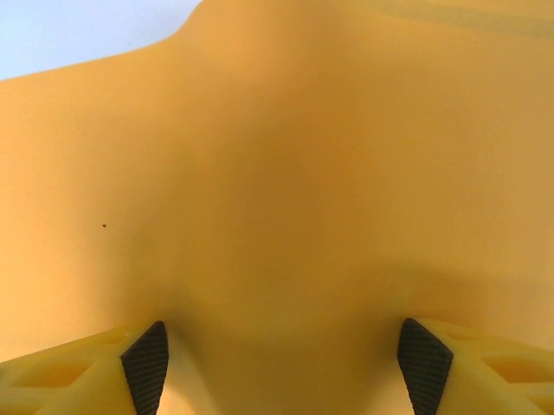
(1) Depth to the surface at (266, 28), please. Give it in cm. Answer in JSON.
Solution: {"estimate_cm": 8.0}
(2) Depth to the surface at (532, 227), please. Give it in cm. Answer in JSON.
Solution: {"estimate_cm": 8.5}
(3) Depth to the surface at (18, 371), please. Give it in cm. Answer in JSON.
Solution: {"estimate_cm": 6.6}
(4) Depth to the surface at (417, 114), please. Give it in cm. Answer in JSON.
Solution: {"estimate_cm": 8.2}
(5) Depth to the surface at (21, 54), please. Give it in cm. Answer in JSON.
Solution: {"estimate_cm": 8.3}
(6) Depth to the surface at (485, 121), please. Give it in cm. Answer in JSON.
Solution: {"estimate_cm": 8.1}
